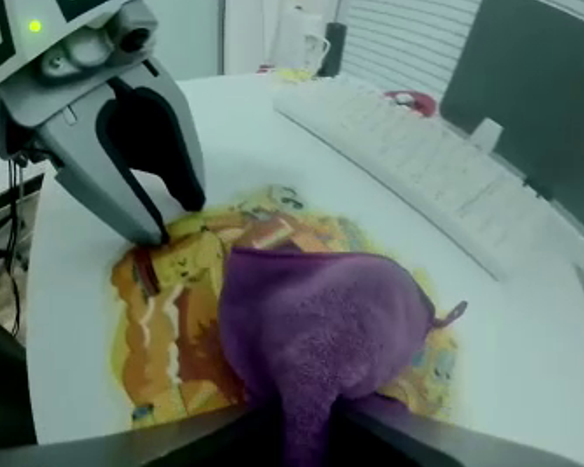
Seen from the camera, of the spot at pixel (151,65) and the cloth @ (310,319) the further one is the spot at pixel (151,65).
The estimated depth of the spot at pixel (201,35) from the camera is 1206 millimeters.
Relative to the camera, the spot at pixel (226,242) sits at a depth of 185 millimeters.
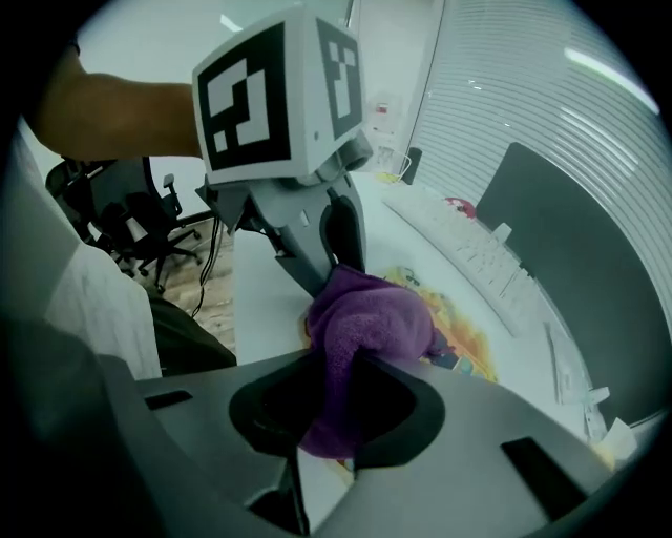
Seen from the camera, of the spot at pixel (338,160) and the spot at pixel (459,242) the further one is the spot at pixel (459,242).
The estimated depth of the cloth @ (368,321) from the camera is 109 millimeters.
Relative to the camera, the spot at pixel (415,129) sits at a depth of 472 millimeters.
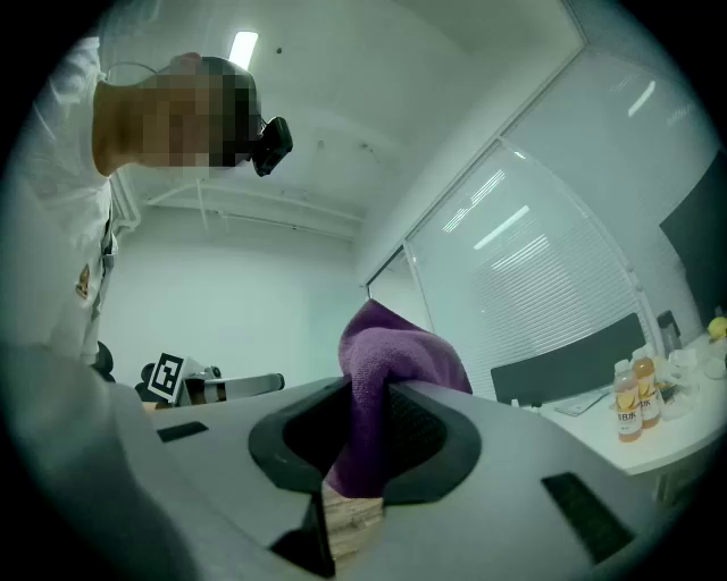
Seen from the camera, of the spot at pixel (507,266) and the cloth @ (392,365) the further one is the spot at pixel (507,266).
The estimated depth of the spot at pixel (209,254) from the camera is 1843 millimeters.
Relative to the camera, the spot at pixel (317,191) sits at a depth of 2420 millimeters.
